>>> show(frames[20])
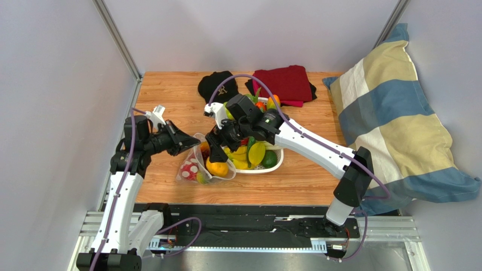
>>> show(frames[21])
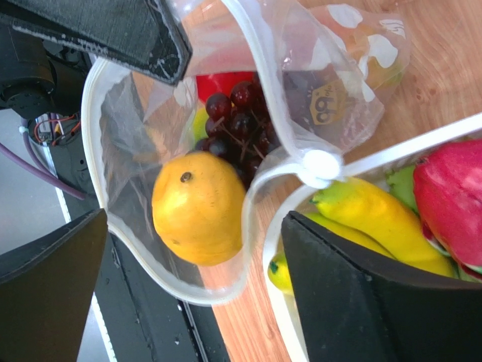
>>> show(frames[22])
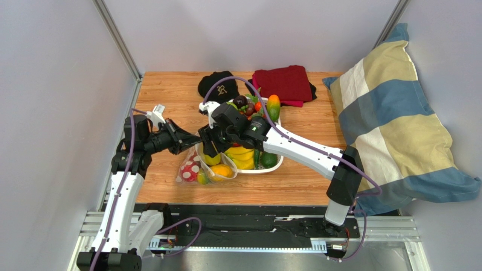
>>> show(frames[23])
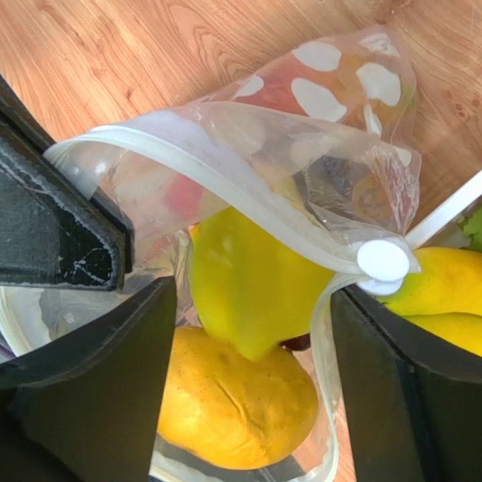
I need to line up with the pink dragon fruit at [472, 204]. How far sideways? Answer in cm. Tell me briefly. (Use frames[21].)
17.4 cm right or so.

